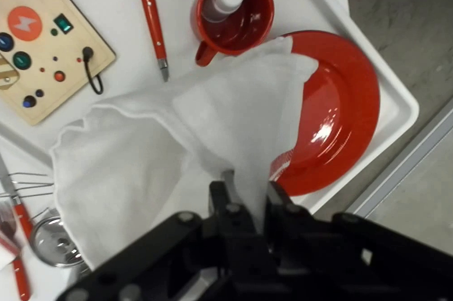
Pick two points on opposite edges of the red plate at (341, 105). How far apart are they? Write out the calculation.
True size ≈ 23.7 cm
Opposite edges: (326, 186), (334, 35)
Size in the image = √((334 − 326)² + (186 − 35)²) = 151 px
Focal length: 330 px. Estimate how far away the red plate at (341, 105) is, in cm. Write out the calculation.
Distance = focal length × true size ÷ size in the image = 330 × 23.7 ÷ 151 = 51.8 cm
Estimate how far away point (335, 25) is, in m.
0.466
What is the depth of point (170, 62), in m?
0.466
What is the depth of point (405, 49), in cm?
133.4
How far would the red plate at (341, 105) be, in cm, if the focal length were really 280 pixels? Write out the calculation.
Distance = focal length × true size ÷ size in the image = 280 × 23.7 ÷ 151 = 43.9 cm
